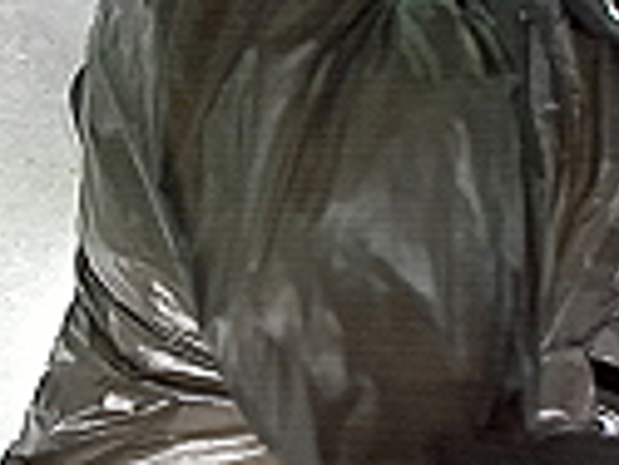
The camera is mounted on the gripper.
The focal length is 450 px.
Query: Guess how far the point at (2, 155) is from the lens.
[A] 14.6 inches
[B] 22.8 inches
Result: B
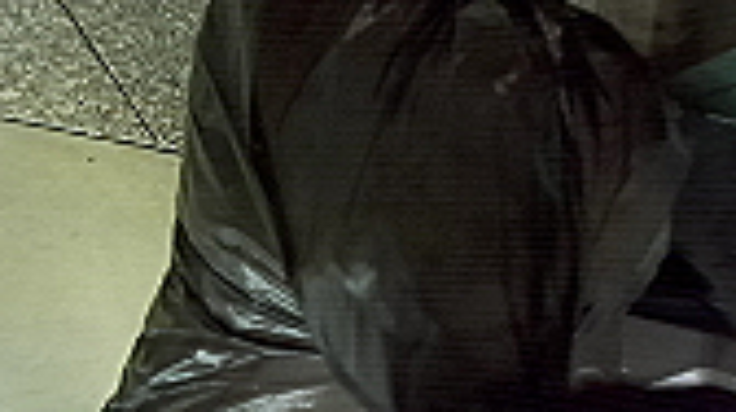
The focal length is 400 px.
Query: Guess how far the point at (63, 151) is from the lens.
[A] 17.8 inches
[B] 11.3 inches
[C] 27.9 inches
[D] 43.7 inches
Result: C
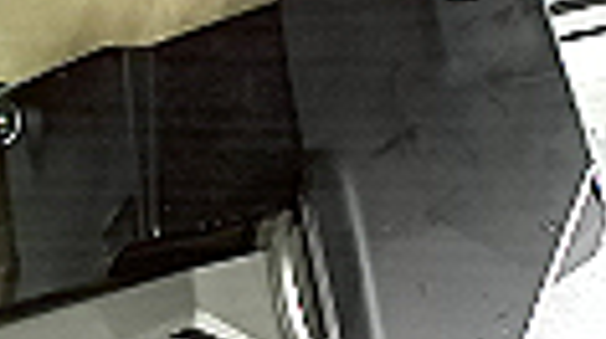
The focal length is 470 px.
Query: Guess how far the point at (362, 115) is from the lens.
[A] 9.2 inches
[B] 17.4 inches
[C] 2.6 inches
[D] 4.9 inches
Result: B
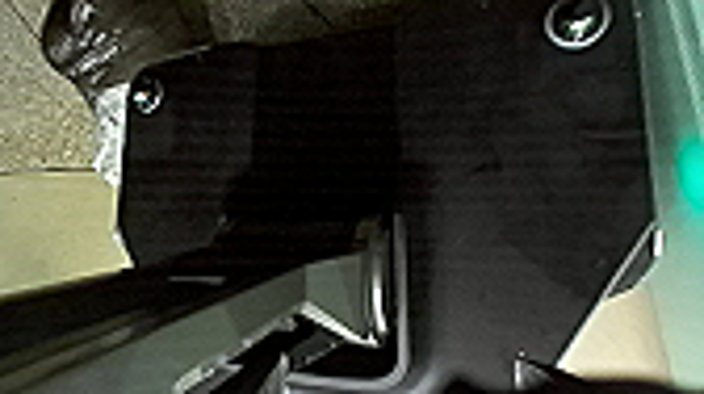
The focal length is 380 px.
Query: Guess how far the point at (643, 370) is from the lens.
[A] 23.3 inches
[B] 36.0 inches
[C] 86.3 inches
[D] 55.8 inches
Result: A
